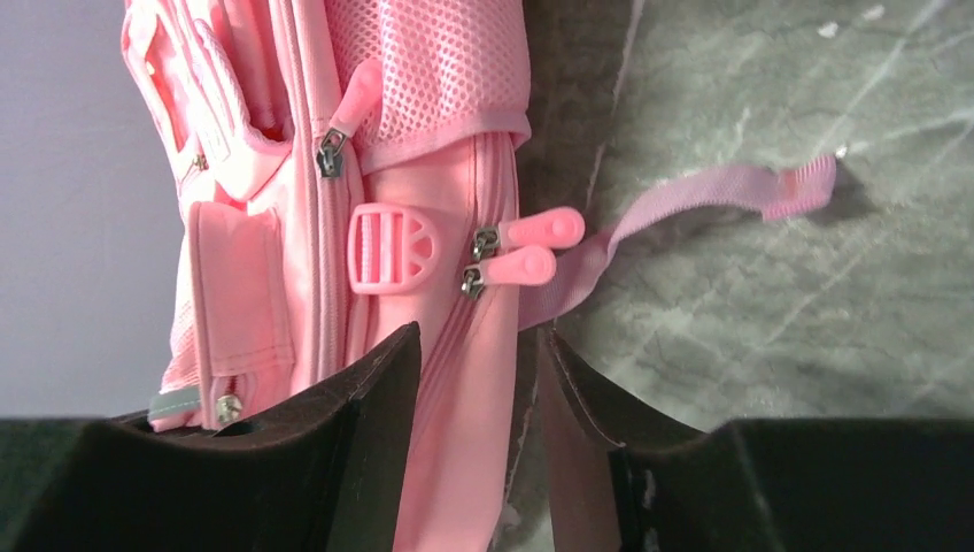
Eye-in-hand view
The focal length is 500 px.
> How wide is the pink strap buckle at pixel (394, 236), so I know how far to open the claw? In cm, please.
Looks like 3.1 centimetres.
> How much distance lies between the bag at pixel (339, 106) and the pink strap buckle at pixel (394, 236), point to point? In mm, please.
Around 47 millimetres.
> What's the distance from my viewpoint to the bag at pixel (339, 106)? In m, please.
Looks like 0.165 metres.
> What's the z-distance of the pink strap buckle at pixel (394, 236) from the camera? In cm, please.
Around 16.6 centimetres.
